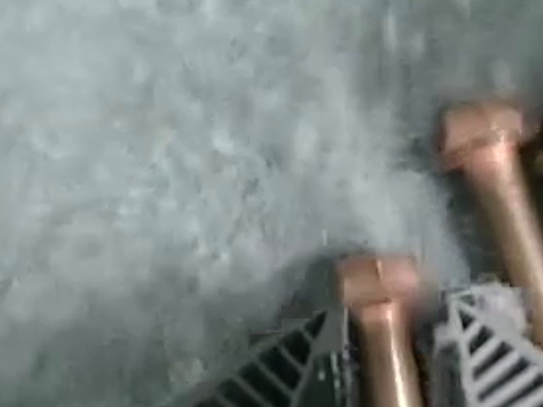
does the camera sit more than 280 mm from the spot at 52,246
True or false? false
How far does the spot at 146,22 lie from the point of view of this shot, in millimeters? 174 mm
How far off is the spot at 439,126 from whoever took this picture, in millimeters? 157 mm
